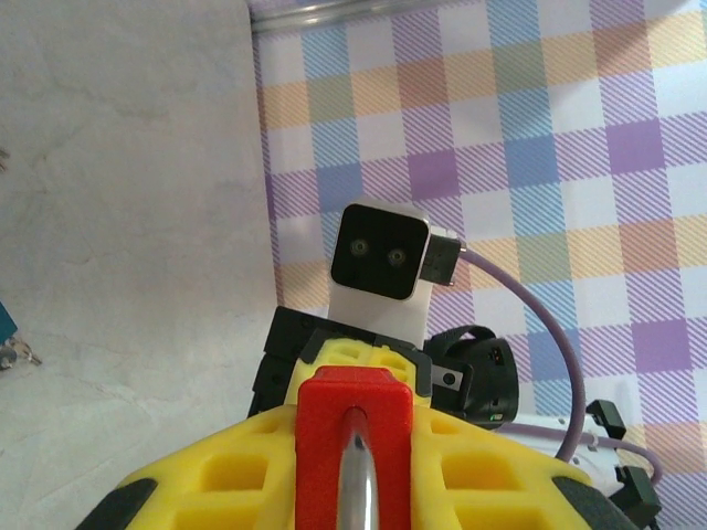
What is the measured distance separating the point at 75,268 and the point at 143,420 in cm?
13.6

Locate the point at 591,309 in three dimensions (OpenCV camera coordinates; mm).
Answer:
(434, 77, 765)

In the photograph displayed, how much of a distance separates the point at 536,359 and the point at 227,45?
730 millimetres

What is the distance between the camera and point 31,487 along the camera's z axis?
245 millimetres

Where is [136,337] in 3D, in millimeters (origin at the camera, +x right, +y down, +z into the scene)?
(-173, 58, 355)

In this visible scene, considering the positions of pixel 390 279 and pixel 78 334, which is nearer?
pixel 390 279

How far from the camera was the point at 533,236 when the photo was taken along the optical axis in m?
0.781

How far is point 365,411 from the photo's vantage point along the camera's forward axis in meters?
0.076

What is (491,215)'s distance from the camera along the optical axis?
2.596ft

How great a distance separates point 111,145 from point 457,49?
0.677 metres

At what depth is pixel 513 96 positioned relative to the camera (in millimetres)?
788

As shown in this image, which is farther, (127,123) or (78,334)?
(127,123)

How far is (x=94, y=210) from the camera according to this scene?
0.322 meters

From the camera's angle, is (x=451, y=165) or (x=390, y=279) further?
(x=451, y=165)

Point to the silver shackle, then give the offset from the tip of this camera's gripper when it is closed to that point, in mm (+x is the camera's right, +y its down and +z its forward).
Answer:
(356,486), offset (0, -4, -32)

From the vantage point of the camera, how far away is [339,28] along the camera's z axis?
0.833m

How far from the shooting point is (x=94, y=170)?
1.072ft

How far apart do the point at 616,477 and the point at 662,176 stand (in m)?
0.615
